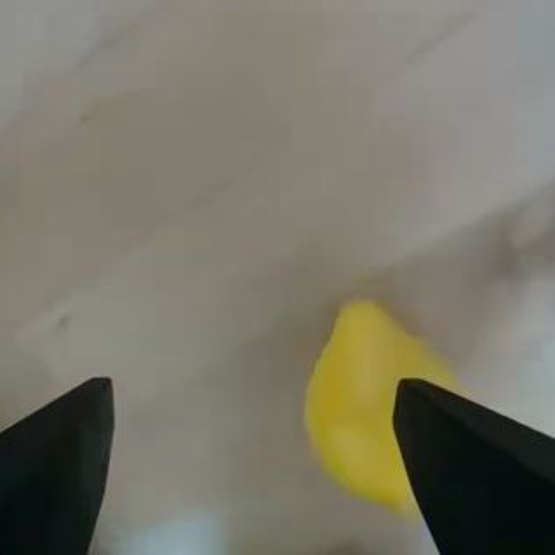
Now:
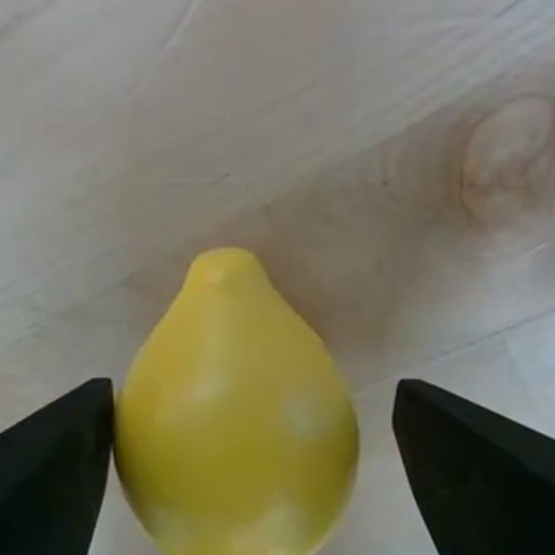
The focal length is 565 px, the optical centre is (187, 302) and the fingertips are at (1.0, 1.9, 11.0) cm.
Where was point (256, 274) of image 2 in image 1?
[381, 316]
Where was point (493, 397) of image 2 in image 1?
[534, 384]
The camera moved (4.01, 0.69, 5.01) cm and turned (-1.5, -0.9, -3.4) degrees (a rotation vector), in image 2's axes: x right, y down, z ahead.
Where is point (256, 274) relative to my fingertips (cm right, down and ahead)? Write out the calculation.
Match in image 1: (381, 316)
Lens distortion: small
Corrected for the turn = (381, 316) rotated by (1.5, 0.9, 3.4) degrees = (390, 313)
Shift in x = 390 − 256 = 134 px
Pixels from centre = 390 − 187 = 203 px
Depth = (focal length × move right − pixels from centre × move ahead) ÷ shift = (565 × 4.01 − 203 × 5.01) ÷ 134 = (2265.65 − 1017.03) ÷ 134 = 1248.62 ÷ 134 = 9.3 cm
Right of the camera = (x − centre x) × depth ÷ focal length = (256 − 187) × 9.3 ÷ 565 = 1.1 cm
Down from the camera = (y − centre y) × depth ÷ focal length = (274 − 302) × 9.3 ÷ 565 = -0.5 cm
Offset = (right, down, depth) − fingertips = (1.1, -0.5, 9.3) − (1.0, 1.9, 11.0) = (0.1, -2.4, -1.7) cm
Between the fingers? no
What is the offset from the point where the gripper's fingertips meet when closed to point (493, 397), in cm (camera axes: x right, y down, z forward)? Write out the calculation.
Match in image 1: (534, 384)
Lens distortion: small
Corrected for the turn = (534, 384) rotated by (1.5, 0.9, 3.4) degrees = (540, 390)
Shift in x = 540 − 493 = 47 px
Pixels from centre = 540 − 187 = 353 px
Depth = (focal length × move right − pixels from centre × move ahead) ÷ shift = (565 × 4.01 − 353 × 5.01) ÷ 47 = (2265.65 − 1768.53) ÷ 47 = 497.12 ÷ 47 = 10.6 cm
Right of the camera = (x − centre x) × depth ÷ focal length = (493 − 187) × 10.6 ÷ 565 = 5.7 cm
Down from the camera = (y − centre y) × depth ÷ focal length = (397 − 302) × 10.6 ÷ 565 = 1.8 cm
Offset = (right, down, depth) − fingertips = (5.7, 1.8, 10.6) − (1.0, 1.9, 11.0) = (4.7, -0.1, -0.4) cm
Between the fingers? maybe
